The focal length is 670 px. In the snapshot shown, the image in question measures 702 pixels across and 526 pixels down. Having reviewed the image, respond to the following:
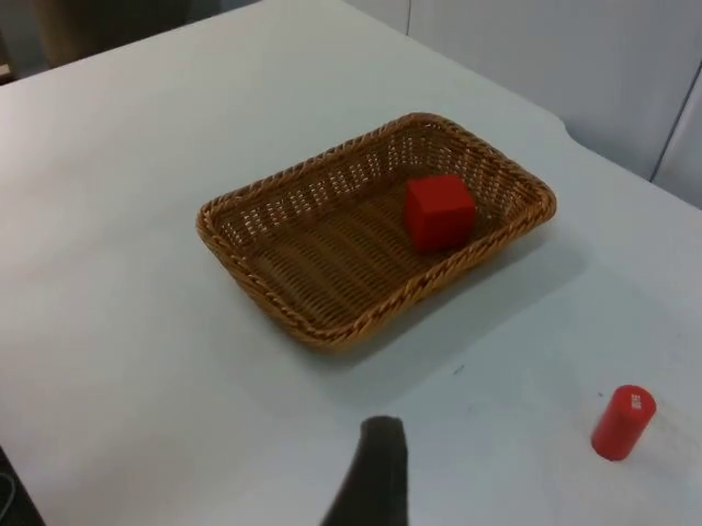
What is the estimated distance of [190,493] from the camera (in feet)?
1.557

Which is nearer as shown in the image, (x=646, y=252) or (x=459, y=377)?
(x=459, y=377)

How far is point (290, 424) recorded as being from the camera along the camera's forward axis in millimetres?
516

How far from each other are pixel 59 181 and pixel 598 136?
62.3cm

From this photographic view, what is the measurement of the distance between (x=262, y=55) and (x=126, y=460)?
0.628 m

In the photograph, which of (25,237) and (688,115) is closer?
(25,237)

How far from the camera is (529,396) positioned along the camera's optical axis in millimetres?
545

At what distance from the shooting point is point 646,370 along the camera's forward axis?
0.569 metres

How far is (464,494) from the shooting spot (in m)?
0.481

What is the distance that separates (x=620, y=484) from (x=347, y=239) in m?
0.319

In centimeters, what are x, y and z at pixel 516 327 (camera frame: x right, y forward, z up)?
(14.8, 59.8, -4.0)

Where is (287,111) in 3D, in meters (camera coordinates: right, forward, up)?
(-0.077, 0.832, 0.213)

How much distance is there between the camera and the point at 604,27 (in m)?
0.743

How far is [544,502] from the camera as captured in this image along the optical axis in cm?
48.0

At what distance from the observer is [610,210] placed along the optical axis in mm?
722

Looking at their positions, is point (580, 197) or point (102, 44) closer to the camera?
point (580, 197)

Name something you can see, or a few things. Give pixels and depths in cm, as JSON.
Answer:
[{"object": "red cylinder", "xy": [624, 421], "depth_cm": 47.0}, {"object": "cube", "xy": [439, 212], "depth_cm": 60.2}, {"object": "basket", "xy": [275, 258], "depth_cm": 63.0}]

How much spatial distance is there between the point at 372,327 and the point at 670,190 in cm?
46.0
